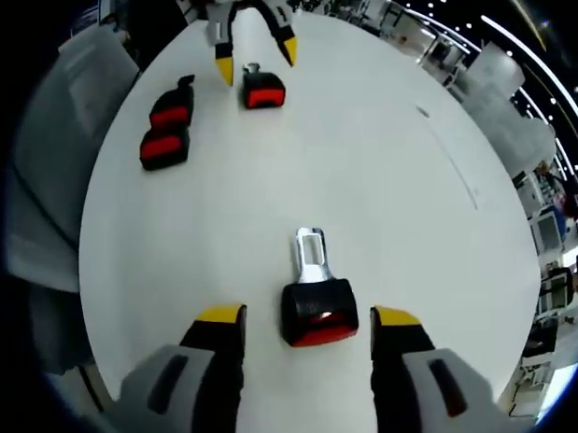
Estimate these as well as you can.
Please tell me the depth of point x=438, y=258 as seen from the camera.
I'd say 18.1 cm.
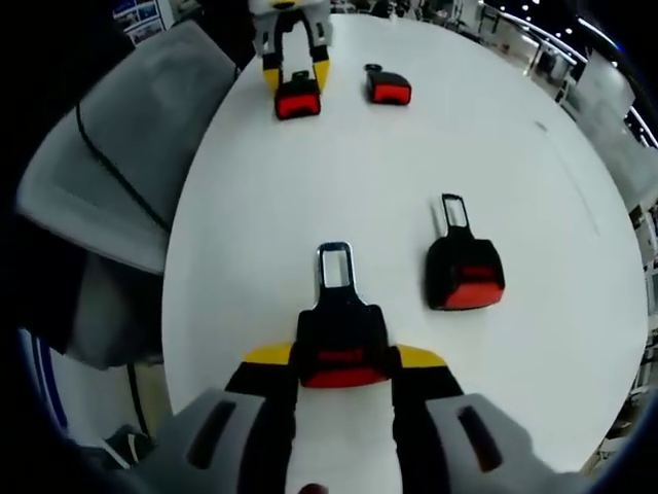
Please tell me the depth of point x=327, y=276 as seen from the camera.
I'd say 14.6 cm.
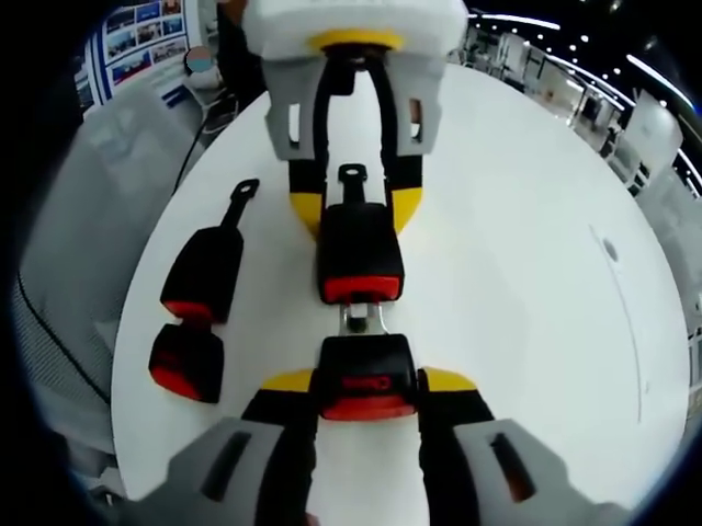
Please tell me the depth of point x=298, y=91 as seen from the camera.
I'd say 8.8 cm.
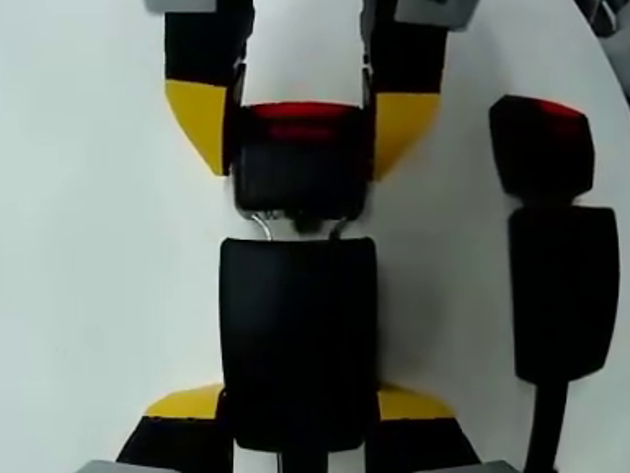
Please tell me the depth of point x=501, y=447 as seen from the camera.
I'd say 12.0 cm.
